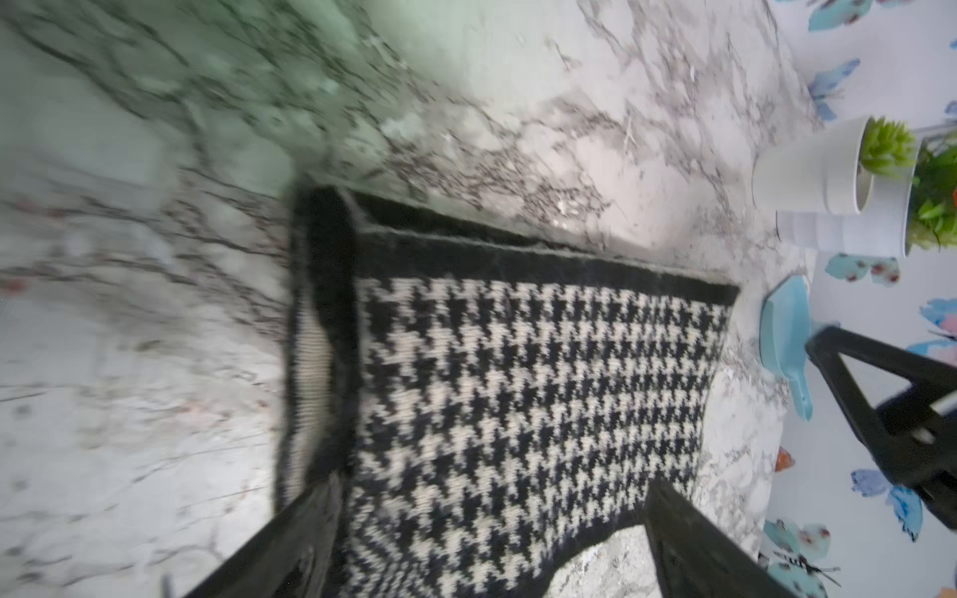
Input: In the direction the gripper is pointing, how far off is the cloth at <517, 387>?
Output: 0.087 metres
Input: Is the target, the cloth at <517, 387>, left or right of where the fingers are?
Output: right
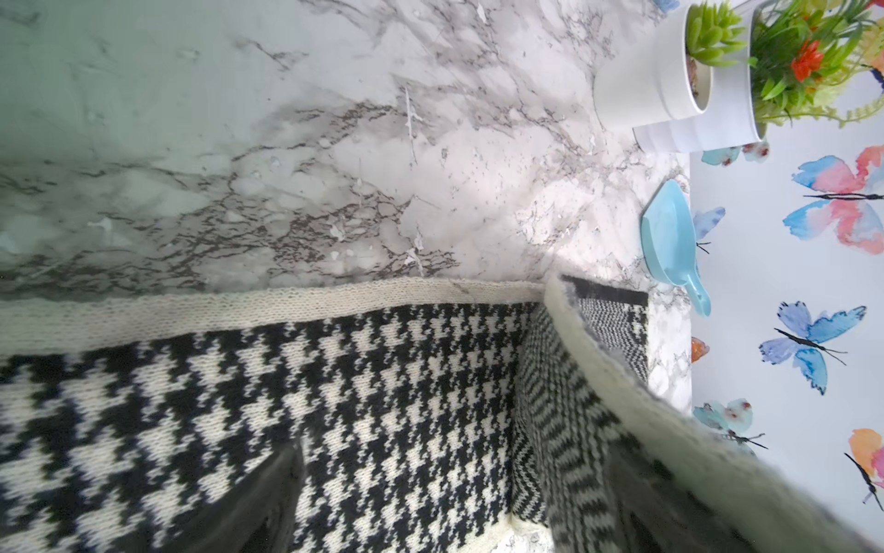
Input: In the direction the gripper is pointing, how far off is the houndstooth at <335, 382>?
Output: 0.071 metres
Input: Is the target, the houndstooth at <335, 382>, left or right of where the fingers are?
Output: left
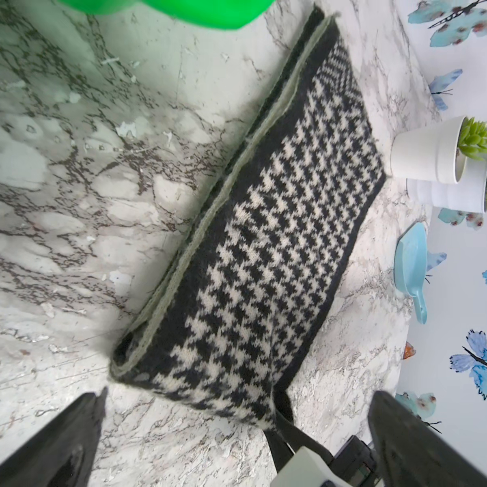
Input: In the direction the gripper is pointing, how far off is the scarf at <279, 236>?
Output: 0.168 metres
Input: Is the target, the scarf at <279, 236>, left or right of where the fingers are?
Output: right
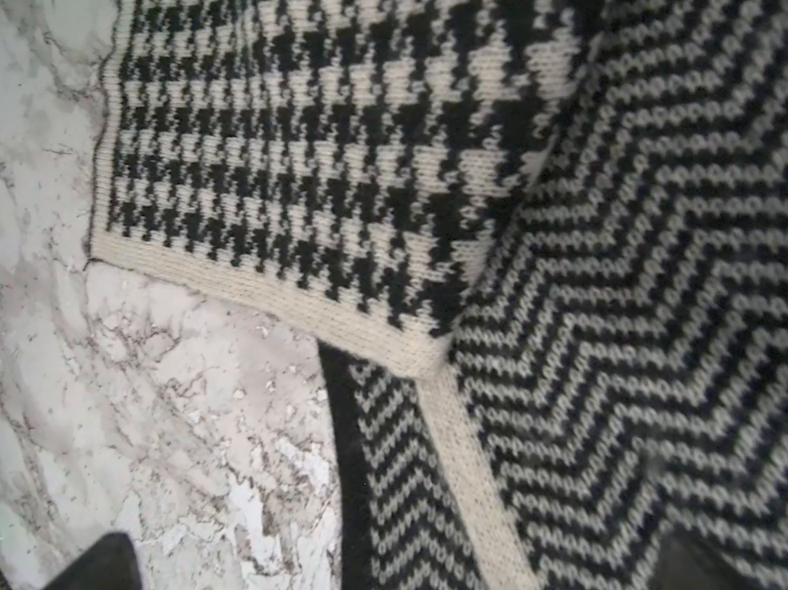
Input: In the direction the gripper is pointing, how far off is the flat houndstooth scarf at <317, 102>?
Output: 0.149 metres
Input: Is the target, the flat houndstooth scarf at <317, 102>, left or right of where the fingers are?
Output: left
